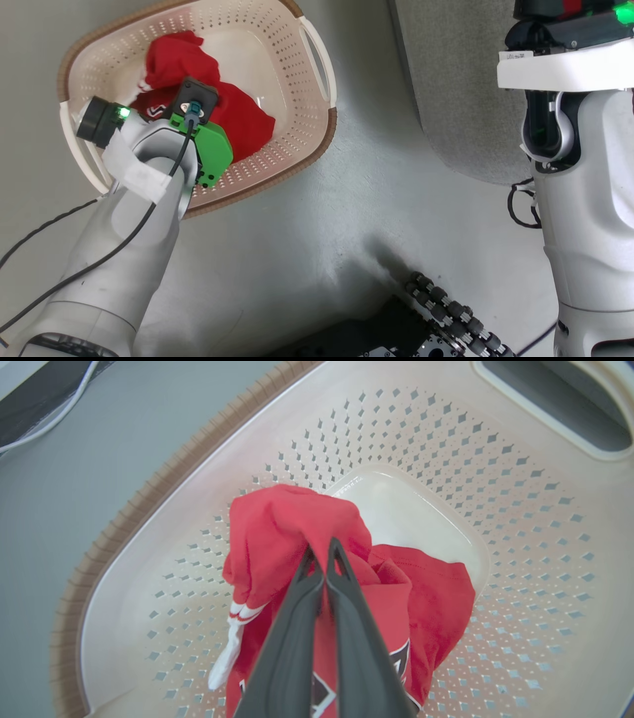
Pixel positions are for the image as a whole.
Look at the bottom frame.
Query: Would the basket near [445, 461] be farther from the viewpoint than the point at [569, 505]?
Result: yes
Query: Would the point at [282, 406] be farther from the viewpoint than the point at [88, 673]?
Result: yes
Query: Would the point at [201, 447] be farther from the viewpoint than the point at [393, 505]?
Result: no
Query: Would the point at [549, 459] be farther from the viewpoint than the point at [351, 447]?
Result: no
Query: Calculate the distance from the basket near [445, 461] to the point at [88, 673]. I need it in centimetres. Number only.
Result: 26.4
